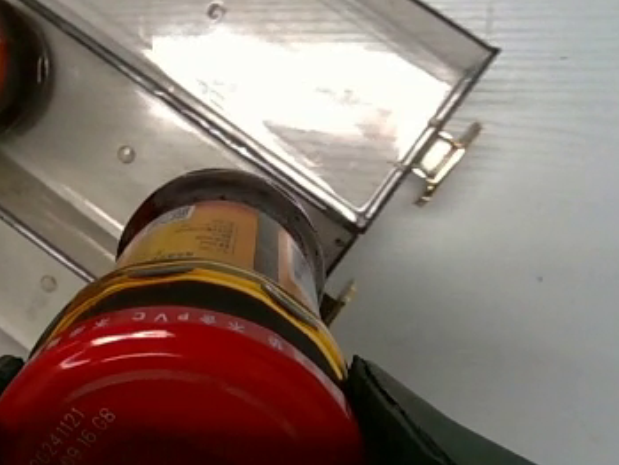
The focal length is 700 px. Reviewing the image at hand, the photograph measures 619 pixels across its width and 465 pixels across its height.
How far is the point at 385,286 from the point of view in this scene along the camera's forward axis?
331 mm

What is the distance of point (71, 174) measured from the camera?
33.7 cm

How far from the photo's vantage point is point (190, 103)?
32.9cm

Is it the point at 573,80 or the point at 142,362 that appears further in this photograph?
the point at 573,80

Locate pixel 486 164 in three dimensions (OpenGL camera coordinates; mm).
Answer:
(77, 29, -322)

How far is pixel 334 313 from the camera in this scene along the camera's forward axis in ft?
0.93

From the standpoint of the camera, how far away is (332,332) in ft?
1.10

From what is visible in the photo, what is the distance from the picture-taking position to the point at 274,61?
325 millimetres

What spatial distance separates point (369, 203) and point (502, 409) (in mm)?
115

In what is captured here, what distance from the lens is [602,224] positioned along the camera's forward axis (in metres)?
0.32

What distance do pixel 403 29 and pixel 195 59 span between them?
0.09m

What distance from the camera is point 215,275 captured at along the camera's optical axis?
12.2cm

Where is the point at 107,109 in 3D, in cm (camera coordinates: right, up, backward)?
(-9.8, 6.0, -33.2)

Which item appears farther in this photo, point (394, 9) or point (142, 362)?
point (394, 9)

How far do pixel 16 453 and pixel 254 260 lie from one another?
0.06m

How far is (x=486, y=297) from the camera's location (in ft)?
1.07

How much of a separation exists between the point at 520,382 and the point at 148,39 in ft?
0.77

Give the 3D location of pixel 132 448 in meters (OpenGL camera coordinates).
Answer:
(-0.028, -0.034, -0.104)

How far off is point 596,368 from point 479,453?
10.09 inches

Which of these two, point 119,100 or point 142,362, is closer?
point 142,362

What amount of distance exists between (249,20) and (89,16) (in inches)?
3.04
